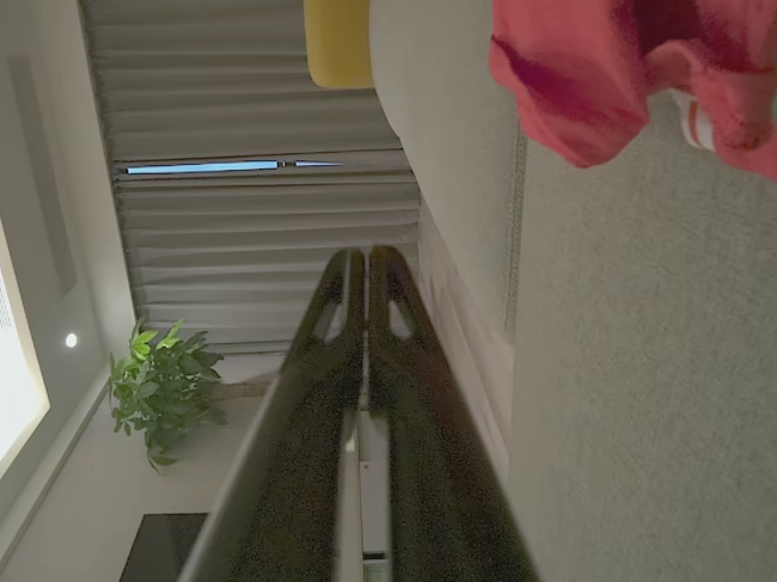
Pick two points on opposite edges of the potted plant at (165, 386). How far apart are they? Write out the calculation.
Physical size ≈ 77.4 cm
Endpoints: (163, 331), (170, 463)
Apparent size = √((170 − 163)² + (463 − 331)²) = 132 px
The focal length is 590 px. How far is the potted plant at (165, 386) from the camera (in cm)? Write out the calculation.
Distance from the camera = focal length × physical size ÷ apparent size = 590 × 77.4 ÷ 132 = 346.0 cm
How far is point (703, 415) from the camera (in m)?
0.189
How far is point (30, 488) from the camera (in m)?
3.153
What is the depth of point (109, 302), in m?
4.068
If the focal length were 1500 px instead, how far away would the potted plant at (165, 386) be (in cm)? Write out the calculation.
Distance from the camera = focal length × physical size ÷ apparent size = 1500 × 77.4 ÷ 132 = 879.5 cm
